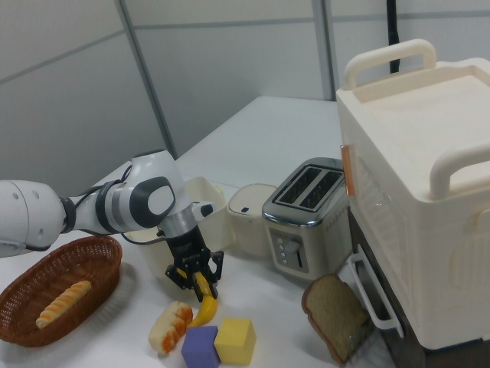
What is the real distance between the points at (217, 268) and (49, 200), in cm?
43.0
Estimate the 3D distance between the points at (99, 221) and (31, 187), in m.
0.226
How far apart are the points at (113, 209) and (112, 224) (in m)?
0.034
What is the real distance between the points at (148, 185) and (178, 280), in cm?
26.5
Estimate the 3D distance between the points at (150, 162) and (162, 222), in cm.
12.9
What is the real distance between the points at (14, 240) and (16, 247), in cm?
1.6
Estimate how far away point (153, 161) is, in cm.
90.1
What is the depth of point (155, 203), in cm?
86.0
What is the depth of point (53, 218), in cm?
67.4
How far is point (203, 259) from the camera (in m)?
1.000
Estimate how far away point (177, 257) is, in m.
0.977
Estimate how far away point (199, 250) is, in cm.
98.0
